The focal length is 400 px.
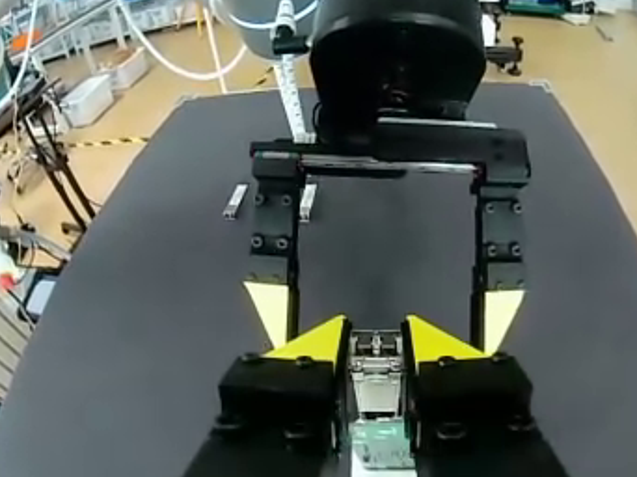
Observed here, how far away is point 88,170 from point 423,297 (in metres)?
2.379

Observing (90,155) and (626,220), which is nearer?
(626,220)

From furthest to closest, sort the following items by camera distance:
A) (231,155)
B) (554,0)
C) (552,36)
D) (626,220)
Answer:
(554,0) > (552,36) > (231,155) > (626,220)

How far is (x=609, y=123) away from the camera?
157.3 centimetres

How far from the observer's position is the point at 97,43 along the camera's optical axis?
12.923ft

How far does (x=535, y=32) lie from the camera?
2481 millimetres

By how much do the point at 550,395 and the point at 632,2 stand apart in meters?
4.889

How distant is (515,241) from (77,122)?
320.9 centimetres

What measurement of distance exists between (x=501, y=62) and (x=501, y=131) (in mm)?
2210

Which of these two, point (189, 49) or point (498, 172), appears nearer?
point (498, 172)

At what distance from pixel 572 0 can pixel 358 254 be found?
12.434ft

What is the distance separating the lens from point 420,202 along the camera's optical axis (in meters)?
0.421

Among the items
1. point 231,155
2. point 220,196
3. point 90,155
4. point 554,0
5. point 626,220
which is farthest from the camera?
point 554,0

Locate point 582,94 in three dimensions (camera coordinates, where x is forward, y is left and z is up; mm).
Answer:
(1792, -1513, 811)

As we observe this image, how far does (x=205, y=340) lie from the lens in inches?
13.76

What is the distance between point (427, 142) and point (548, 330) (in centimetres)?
22.6

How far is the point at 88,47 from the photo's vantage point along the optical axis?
318.4cm

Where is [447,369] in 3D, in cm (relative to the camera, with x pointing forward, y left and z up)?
(8.5, -2.9, -3.1)

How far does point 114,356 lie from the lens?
0.348 metres

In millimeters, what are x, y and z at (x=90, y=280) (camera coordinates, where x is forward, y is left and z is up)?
(422, 280, -60)

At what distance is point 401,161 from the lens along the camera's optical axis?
6.76 inches

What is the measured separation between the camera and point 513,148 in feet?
0.529

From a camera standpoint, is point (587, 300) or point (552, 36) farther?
point (552, 36)
